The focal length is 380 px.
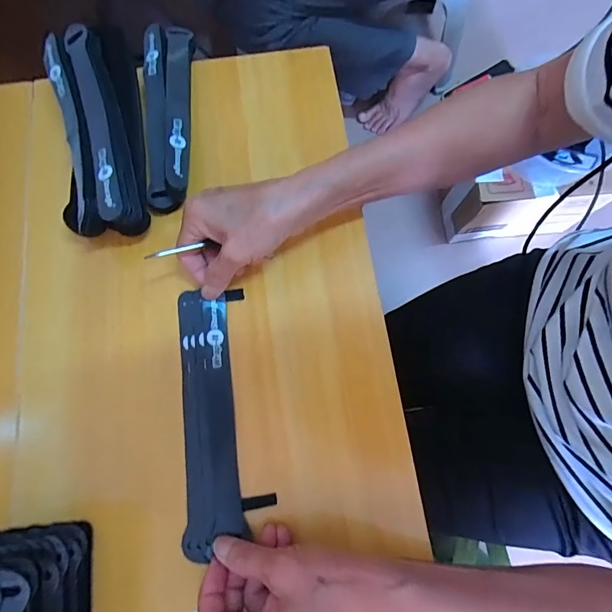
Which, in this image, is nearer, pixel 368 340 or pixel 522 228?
pixel 368 340

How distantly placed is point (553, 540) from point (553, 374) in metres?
0.178

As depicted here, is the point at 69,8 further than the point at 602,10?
No

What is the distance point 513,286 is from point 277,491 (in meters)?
0.357

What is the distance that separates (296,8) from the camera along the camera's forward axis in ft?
2.189

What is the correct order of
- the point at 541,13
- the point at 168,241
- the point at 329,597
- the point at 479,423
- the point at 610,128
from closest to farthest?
the point at 329,597 → the point at 610,128 → the point at 168,241 → the point at 479,423 → the point at 541,13

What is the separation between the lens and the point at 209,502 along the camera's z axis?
0.280 meters

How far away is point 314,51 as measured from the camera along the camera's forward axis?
38.6 cm

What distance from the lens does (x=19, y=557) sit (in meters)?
0.225

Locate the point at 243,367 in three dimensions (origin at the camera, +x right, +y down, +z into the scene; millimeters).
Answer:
(-51, 51, 318)

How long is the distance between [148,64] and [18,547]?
1.316ft

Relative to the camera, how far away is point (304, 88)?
1.269ft

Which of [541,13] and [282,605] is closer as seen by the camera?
[282,605]

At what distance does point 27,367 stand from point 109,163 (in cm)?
17.5

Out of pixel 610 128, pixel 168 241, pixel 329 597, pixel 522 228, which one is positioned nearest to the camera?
pixel 329 597

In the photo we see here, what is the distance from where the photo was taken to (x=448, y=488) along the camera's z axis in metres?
0.425

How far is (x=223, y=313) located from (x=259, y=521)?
0.159m

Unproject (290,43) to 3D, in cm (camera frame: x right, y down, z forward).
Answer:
(-2.9, -48.2, 70.8)

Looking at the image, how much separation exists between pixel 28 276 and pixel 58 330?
5.6cm

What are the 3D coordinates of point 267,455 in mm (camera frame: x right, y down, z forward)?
(-30, 117, 303)

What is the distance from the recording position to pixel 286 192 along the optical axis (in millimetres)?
268

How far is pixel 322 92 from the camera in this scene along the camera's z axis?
1.274ft

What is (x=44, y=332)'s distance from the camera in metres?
0.317
